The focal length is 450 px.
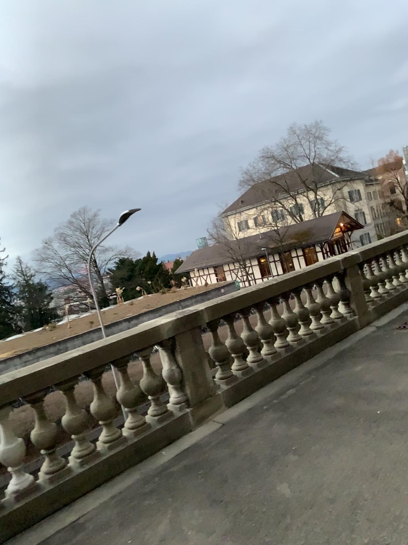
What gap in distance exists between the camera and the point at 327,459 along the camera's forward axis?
3020 millimetres

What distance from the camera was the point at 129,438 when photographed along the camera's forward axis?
12.7 feet

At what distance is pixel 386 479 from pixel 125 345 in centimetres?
230

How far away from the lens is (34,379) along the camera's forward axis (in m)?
3.40

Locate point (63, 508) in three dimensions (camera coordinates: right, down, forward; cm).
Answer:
(-103, 179, 332)

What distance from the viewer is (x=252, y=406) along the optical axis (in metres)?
4.44

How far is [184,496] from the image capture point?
10.1 feet

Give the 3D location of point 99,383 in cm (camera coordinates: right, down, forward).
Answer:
(-86, 97, 376)

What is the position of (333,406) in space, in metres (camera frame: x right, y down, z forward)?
(1.12, 1.20, 3.87)

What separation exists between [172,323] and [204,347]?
51 cm

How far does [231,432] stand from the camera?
3.95 metres

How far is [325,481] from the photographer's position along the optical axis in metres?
2.78

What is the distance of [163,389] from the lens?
4.24m

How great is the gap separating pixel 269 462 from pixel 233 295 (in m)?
2.02

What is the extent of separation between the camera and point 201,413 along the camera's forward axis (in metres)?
4.40

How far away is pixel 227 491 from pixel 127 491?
846 mm
